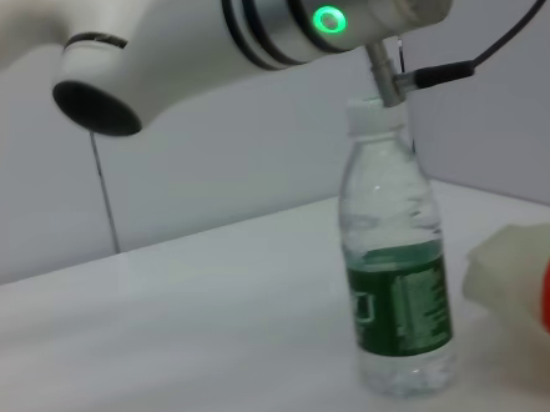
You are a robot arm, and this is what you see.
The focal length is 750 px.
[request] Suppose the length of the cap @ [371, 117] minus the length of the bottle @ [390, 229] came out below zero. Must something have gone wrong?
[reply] no
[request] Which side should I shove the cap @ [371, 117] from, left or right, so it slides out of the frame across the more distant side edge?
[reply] right
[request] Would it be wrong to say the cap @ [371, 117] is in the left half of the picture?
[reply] yes
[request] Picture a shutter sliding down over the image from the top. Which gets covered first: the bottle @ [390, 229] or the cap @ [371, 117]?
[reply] the cap
